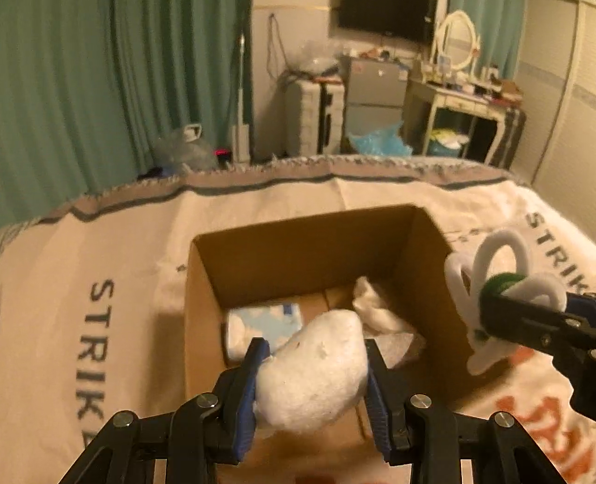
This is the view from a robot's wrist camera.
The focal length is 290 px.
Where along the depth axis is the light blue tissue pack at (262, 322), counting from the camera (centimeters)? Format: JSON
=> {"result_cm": 26.8}
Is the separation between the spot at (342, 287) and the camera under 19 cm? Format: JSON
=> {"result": false}
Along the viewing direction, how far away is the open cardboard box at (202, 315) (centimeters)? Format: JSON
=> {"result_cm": 21.9}
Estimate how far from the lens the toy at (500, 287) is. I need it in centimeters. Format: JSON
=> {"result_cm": 10.8}
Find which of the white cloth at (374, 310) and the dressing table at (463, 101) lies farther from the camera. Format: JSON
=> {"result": "dressing table"}
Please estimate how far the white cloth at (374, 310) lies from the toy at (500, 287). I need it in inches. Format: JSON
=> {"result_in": 6.1}
